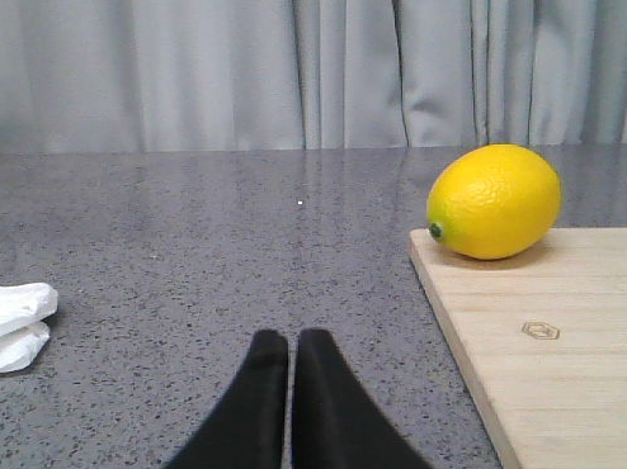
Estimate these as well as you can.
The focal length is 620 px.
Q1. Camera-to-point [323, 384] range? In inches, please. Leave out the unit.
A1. 4

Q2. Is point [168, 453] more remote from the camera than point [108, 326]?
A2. No

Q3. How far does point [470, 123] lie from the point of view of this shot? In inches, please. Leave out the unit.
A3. 29

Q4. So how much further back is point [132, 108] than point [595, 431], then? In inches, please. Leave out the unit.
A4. 19

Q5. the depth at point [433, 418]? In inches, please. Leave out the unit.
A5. 11

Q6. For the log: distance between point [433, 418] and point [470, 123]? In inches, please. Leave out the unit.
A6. 21

